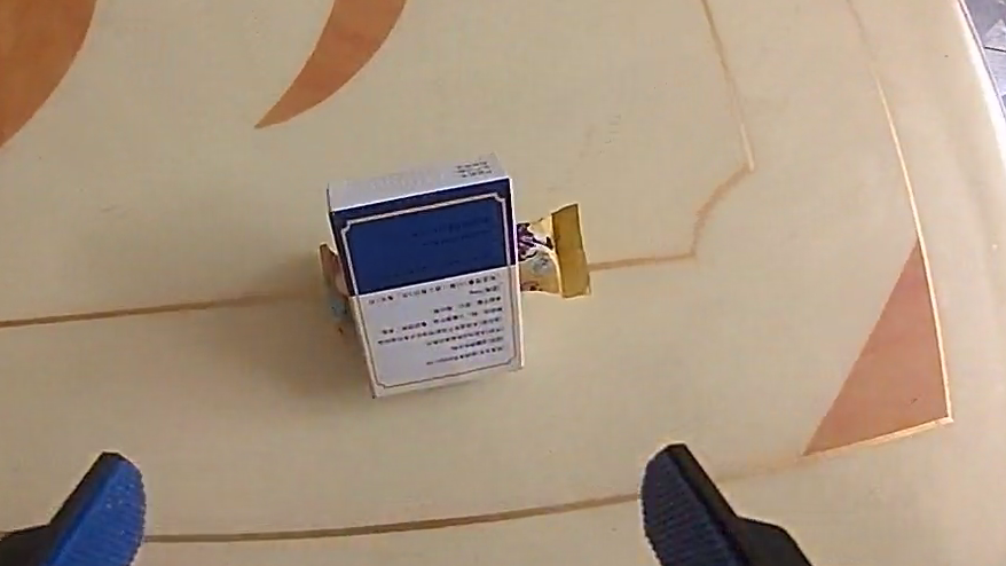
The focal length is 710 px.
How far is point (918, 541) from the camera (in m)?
0.264
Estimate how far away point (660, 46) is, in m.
0.320
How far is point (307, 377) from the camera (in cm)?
29.1
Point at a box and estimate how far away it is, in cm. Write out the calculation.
Pixel: (427, 243)
Endpoints: (348, 292), (516, 262)
Size in the image = sqrt((516 - 348)^2 + (292 - 262)^2) = 171 px
Actual size: about 6.0 cm
Depth = focal length * actual size / size in the image = 710 * 6.0 / 171 = 24.9 cm
